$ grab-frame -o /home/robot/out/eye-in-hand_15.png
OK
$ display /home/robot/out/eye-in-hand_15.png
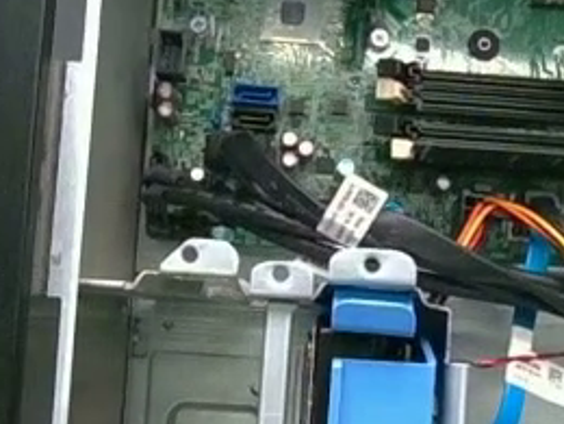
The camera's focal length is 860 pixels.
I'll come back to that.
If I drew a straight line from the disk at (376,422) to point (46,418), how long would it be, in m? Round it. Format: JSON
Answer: {"estimate_m": 0.06}
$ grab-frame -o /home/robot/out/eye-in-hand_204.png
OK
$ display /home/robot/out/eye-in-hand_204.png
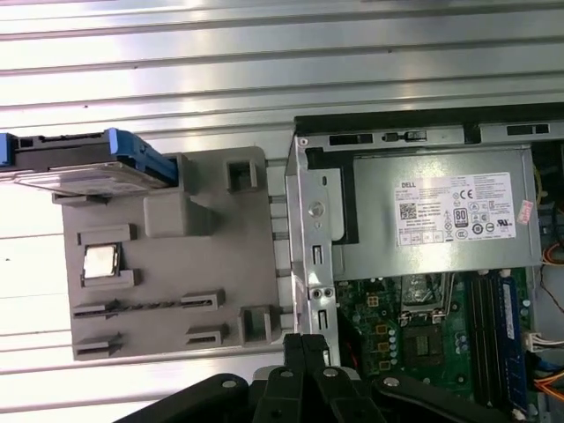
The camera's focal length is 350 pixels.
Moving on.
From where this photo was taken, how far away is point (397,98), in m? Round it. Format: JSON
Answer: {"estimate_m": 0.39}
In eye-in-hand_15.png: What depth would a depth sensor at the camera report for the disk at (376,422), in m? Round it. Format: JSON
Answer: {"estimate_m": 0.17}
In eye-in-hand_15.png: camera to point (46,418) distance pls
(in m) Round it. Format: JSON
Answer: {"estimate_m": 0.16}
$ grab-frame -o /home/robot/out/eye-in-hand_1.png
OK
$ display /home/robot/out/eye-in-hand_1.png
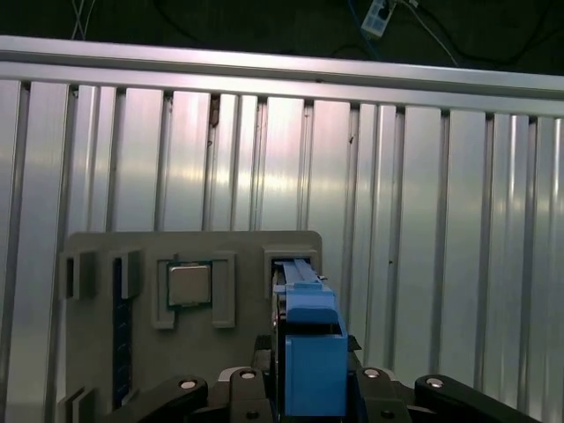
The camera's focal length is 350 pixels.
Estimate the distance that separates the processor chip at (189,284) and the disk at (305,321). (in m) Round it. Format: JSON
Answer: {"estimate_m": 0.18}
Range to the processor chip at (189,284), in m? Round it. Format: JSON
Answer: {"estimate_m": 0.28}
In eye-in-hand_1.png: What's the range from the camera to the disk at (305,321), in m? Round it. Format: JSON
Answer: {"estimate_m": 0.12}
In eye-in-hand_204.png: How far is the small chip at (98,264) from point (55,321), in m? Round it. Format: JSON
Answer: {"estimate_m": 0.09}
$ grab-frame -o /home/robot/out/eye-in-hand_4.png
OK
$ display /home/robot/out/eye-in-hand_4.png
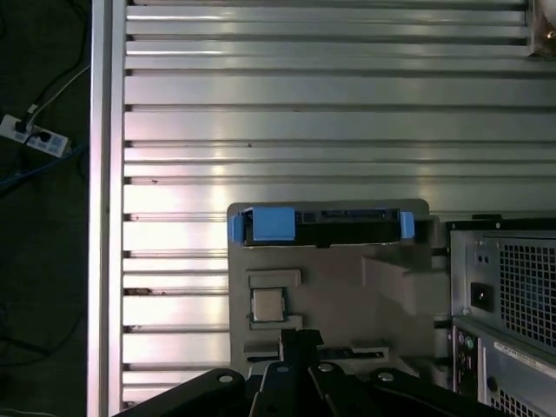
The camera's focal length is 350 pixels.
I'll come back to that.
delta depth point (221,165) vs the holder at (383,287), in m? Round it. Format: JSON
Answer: {"estimate_m": 0.07}
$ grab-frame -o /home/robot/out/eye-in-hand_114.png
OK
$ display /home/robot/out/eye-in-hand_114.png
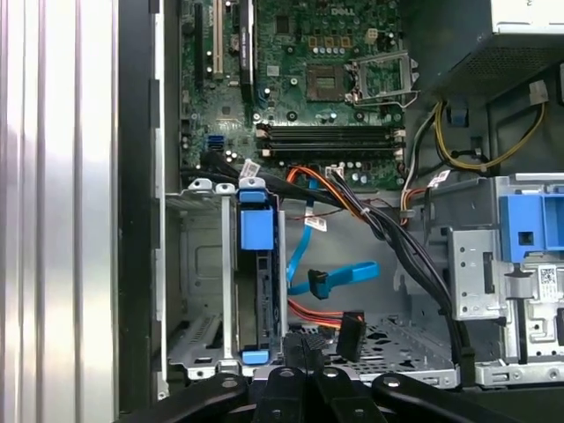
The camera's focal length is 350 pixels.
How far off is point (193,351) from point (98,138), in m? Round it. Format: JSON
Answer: {"estimate_m": 0.27}
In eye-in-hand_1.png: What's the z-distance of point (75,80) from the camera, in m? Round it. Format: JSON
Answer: {"estimate_m": 0.29}
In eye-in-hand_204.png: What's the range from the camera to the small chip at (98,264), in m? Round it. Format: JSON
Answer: {"estimate_m": 0.36}
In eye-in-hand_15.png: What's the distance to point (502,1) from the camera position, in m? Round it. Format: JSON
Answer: {"estimate_m": 0.32}
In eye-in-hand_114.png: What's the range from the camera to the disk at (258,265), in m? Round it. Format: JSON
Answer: {"estimate_m": 0.24}
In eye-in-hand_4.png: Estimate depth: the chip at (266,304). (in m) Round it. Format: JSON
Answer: {"estimate_m": 0.35}
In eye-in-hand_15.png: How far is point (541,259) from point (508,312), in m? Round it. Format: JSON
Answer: {"estimate_m": 0.02}
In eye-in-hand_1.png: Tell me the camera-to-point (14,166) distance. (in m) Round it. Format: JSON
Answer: {"estimate_m": 0.29}
